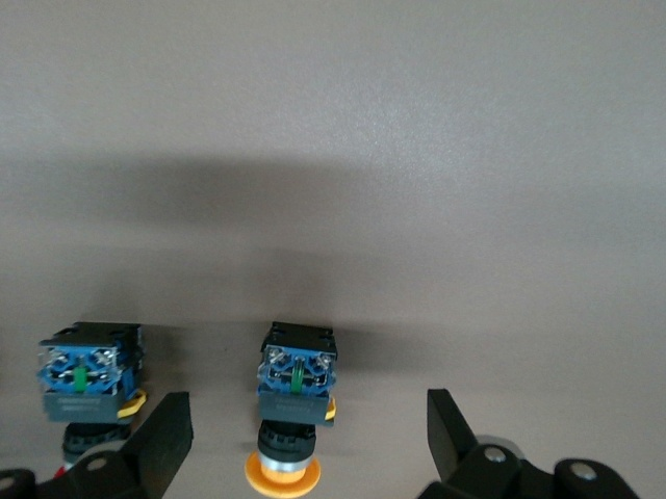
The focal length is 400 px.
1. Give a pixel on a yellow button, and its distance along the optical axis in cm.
(293, 395), 19 cm
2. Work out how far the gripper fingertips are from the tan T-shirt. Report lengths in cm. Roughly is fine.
I don't see any tan T-shirt in this image.
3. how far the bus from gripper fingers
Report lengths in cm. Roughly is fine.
I can't find the bus in this picture.
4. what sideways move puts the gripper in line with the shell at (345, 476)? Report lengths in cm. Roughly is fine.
I don't see any shell in this image.
